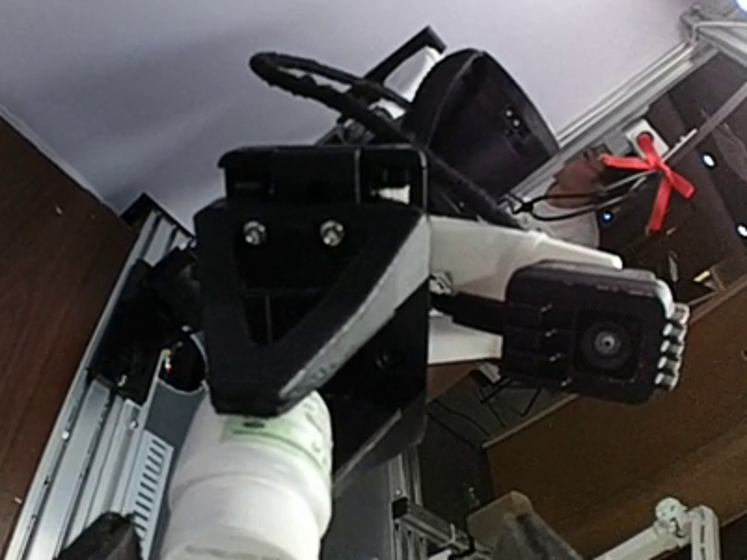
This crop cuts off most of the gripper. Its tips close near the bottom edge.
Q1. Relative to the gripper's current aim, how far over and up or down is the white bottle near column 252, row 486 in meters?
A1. 0.011 m left and 0.010 m up, roughly.

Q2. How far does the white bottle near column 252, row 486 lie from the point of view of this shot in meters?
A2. About 0.093 m.

